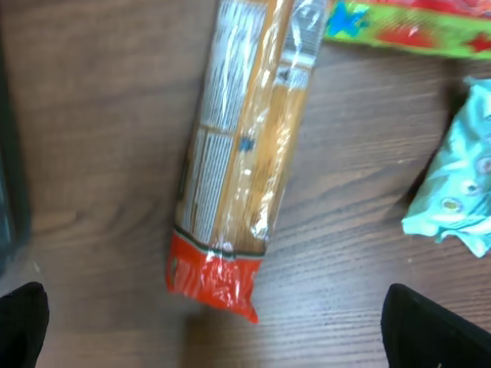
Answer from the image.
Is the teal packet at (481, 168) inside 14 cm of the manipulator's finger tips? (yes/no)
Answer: No.
